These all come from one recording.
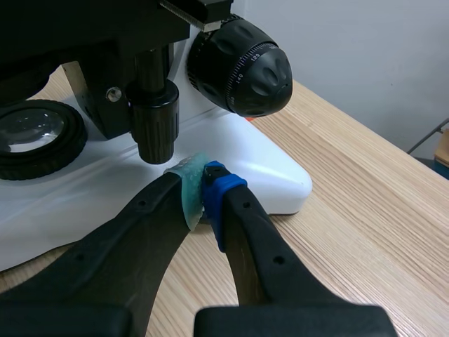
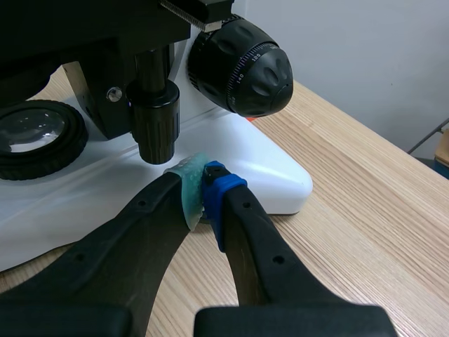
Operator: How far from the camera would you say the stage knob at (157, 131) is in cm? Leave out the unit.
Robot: 14.7
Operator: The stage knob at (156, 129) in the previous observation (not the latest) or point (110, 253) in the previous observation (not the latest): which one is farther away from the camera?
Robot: stage knob at (156, 129) in the previous observation (not the latest)
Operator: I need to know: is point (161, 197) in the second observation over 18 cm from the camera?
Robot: No
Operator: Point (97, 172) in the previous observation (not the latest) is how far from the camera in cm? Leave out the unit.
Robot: 18.2
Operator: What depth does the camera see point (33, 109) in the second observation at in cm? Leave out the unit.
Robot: 18.5
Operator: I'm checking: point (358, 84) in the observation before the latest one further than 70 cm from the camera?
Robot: Yes
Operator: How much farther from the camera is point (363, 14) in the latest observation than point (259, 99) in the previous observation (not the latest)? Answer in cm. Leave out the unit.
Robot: 70.6
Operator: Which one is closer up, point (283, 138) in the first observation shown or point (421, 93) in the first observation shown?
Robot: point (283, 138) in the first observation shown
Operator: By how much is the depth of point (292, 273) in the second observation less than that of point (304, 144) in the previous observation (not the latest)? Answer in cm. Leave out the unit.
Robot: 26.4
